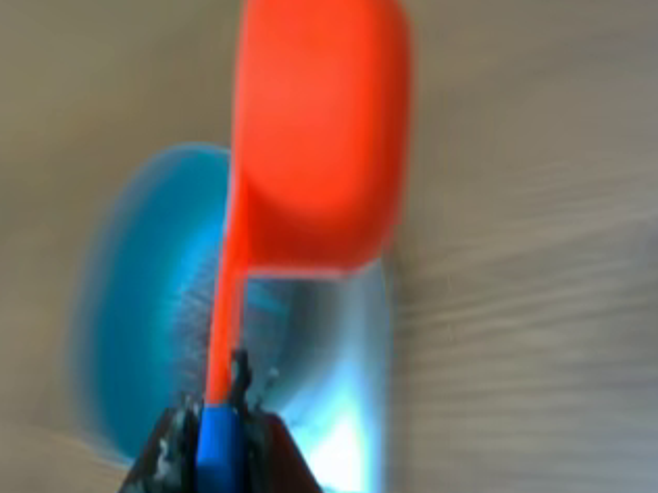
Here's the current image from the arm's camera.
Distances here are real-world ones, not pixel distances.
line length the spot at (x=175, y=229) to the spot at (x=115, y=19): 30 centimeters
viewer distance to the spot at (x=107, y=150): 68 centimeters
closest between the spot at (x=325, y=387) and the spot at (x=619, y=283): the spot at (x=619, y=283)
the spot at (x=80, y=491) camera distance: 54 centimeters
